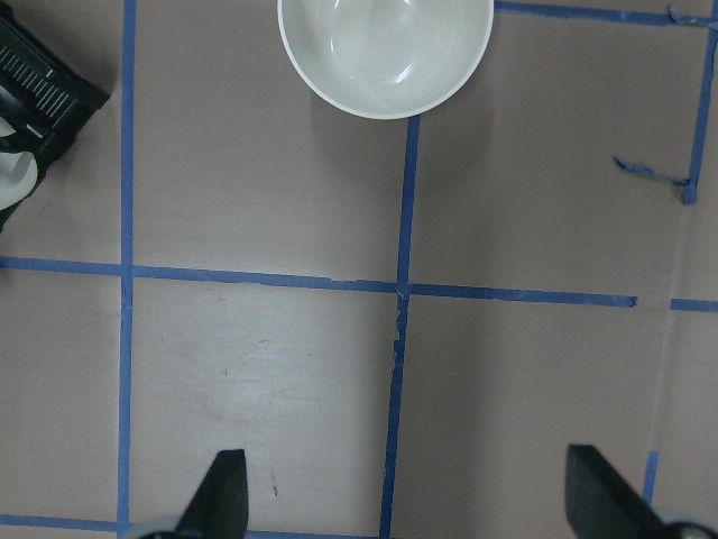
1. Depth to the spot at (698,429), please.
0.472 m
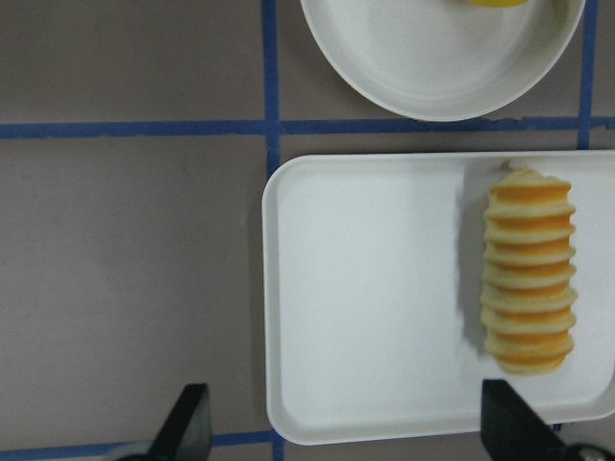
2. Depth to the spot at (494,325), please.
0.330 m
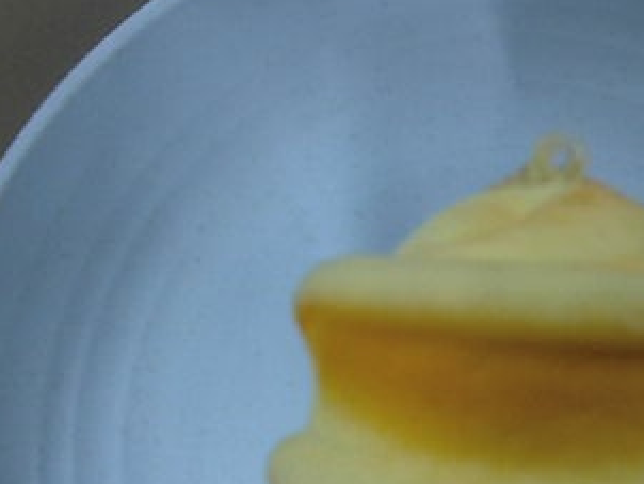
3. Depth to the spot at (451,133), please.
0.184 m
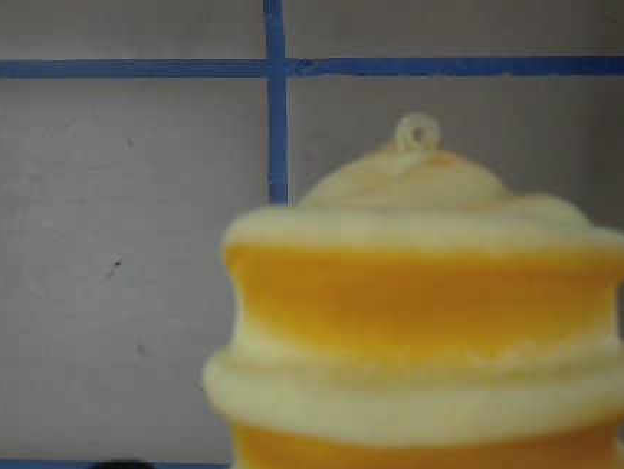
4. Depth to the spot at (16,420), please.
0.427 m
